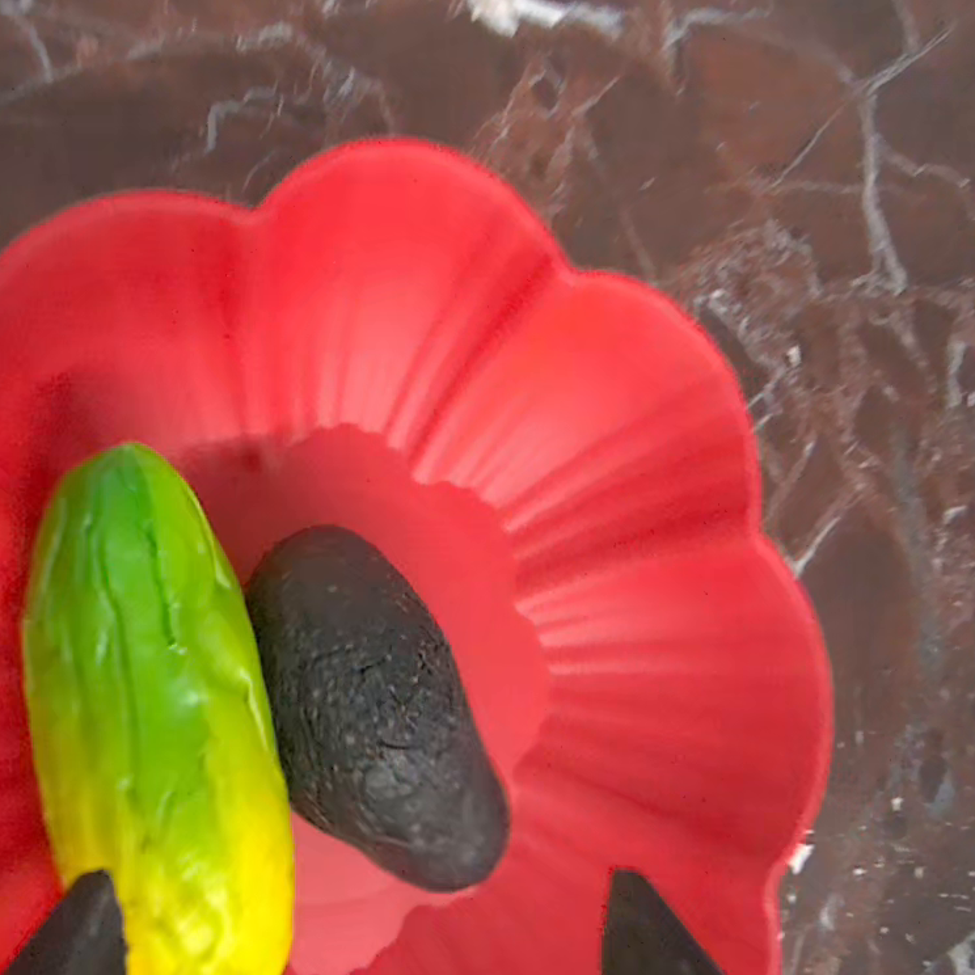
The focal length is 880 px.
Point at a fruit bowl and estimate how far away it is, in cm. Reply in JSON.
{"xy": [361, 350], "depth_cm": 24.3}
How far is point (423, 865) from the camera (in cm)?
20.8
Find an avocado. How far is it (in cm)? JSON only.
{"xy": [387, 765], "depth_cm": 19.9}
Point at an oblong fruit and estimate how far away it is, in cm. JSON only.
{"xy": [160, 776], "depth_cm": 17.9}
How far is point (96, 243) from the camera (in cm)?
18.8
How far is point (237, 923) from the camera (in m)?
0.181
